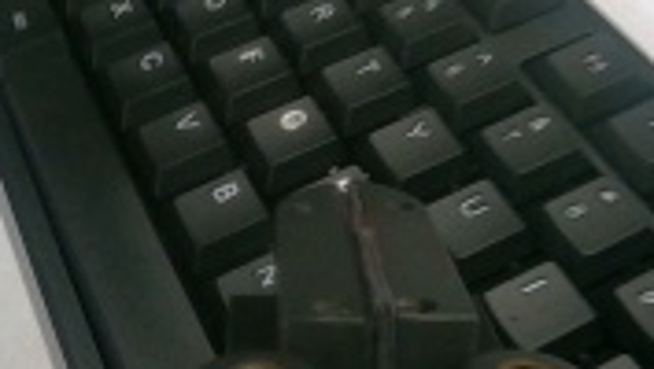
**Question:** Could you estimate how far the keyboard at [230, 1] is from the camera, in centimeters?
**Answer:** It's 17.5 centimeters away.

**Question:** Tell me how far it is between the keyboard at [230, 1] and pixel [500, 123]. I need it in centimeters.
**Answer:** roughly 6.4 centimeters

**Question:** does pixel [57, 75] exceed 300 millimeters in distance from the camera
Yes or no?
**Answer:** No.

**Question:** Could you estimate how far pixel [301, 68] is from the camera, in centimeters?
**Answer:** Around 16.7 centimeters.

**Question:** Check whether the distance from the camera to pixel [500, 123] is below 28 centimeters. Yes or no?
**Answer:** Yes.

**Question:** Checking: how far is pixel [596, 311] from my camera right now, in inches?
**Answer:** Estimated at 5.3 inches.

